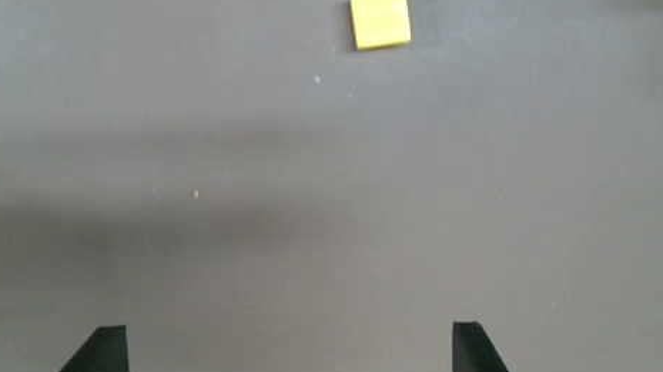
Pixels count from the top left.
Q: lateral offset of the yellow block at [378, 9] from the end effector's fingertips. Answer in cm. 6cm to the right
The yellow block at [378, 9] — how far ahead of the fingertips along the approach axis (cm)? 36cm
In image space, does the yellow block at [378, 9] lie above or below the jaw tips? above
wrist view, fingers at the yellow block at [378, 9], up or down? up
